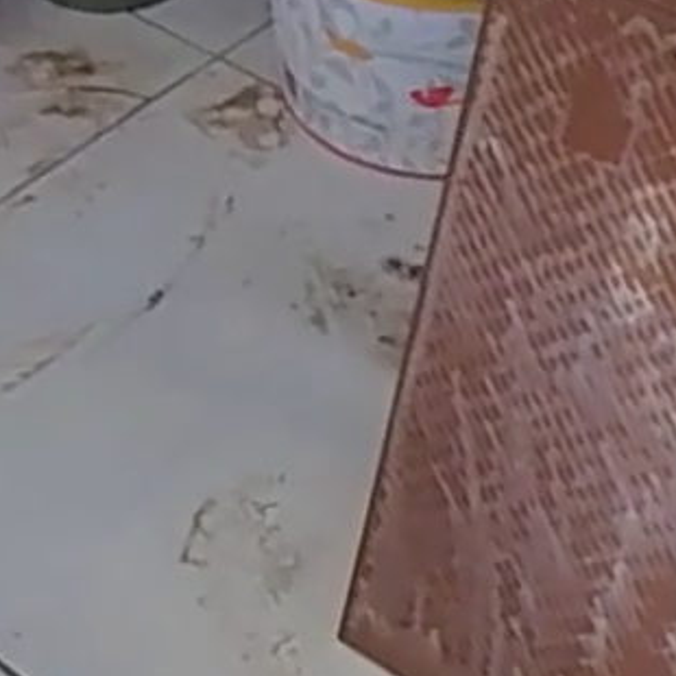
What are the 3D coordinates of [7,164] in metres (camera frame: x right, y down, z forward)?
(-0.253, -0.133, 1.098)

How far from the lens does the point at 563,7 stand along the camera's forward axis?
0.572m

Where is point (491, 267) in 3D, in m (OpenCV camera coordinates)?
(0.070, -0.032, 0.639)

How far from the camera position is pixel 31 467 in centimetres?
89.3

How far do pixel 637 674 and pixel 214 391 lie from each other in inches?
14.41

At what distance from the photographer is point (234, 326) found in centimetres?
97.5

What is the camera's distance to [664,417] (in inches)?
24.18

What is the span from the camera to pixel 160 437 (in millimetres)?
908

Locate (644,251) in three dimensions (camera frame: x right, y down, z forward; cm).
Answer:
(12.9, -3.6, 58.8)

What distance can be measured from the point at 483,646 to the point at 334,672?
9.6cm

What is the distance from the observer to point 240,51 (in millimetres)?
1197

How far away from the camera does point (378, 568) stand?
0.751 metres

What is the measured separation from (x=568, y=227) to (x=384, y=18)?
0.420 metres

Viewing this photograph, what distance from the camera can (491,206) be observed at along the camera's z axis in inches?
24.61

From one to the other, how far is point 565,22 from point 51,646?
45.8 cm

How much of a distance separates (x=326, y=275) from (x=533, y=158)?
16.13 inches

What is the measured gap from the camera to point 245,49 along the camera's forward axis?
3.931ft
